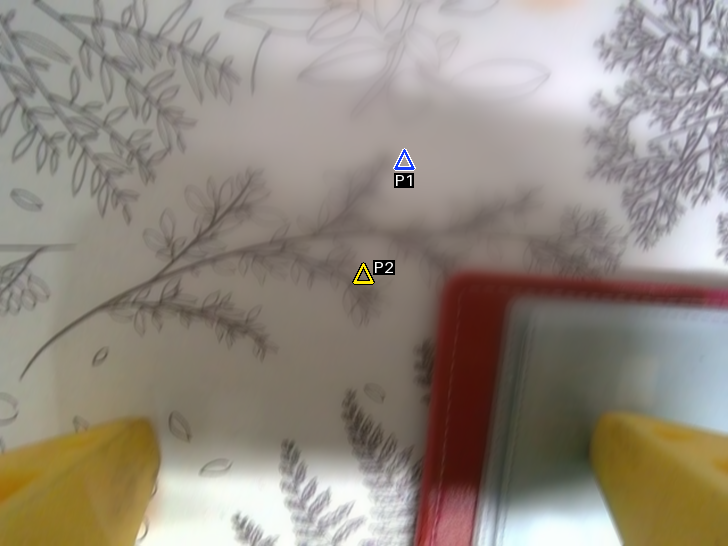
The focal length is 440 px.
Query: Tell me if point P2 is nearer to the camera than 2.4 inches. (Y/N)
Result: N
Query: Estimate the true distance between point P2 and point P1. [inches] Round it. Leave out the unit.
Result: 1
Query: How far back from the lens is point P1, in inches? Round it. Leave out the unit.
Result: 4
